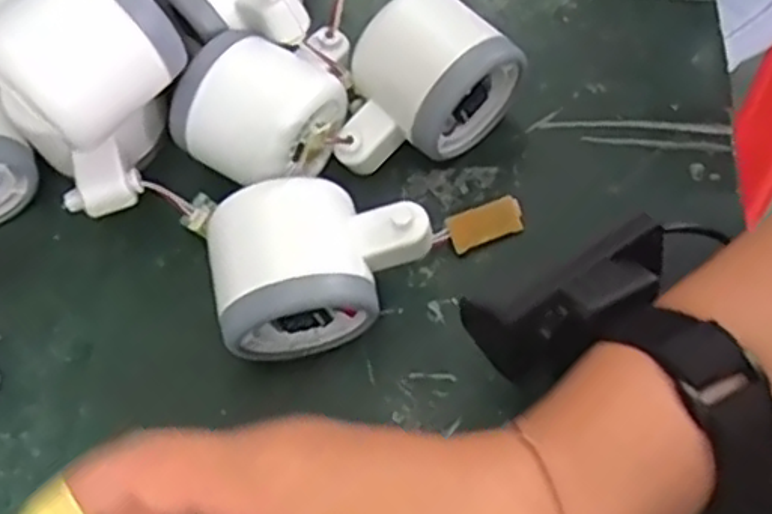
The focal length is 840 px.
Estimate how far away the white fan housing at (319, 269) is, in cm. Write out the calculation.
Opposite edges: (207, 245), (432, 245)
Physical span ≈ 8.8 cm
Span in pixels = 432 - 207 = 225 px
Distance from the camera = focal length · physical span / span in pixels = 840 · 8.8 / 225 = 32.9 cm
